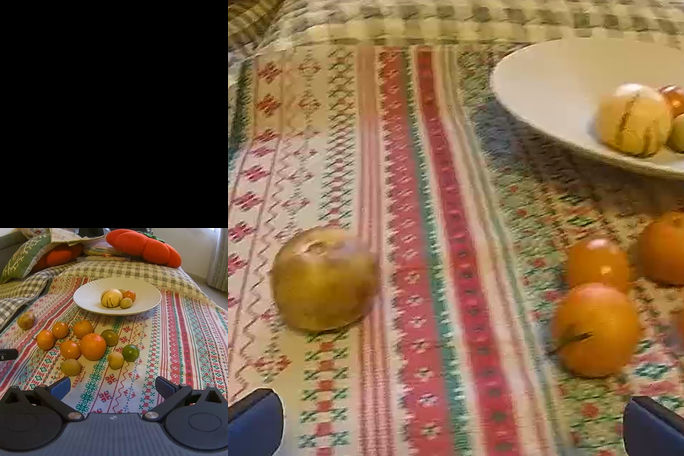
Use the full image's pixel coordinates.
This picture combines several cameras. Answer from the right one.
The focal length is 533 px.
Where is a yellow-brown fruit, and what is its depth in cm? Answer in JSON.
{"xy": [325, 278], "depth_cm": 21.9}
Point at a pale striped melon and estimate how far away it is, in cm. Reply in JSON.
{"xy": [633, 120], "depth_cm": 31.1}
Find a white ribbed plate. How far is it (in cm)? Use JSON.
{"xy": [541, 87], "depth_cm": 36.2}
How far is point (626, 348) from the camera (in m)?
0.202
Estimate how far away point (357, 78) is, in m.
0.399
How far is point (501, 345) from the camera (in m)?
0.231
